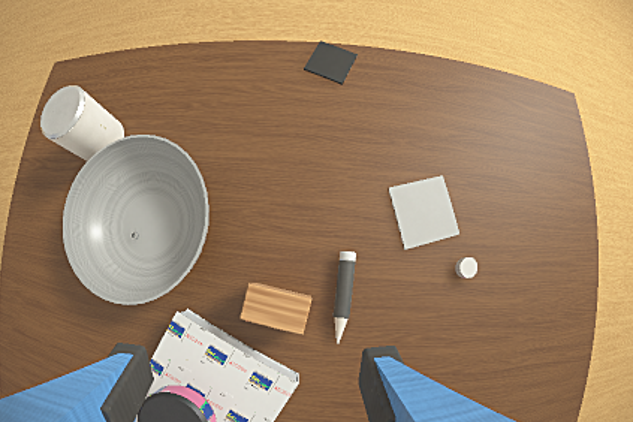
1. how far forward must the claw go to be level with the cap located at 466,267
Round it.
24 cm.
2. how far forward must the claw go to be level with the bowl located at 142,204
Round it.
31 cm.
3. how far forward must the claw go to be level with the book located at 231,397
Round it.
18 cm.
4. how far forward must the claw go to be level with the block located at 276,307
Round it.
20 cm.
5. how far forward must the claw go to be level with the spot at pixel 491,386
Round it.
18 cm.
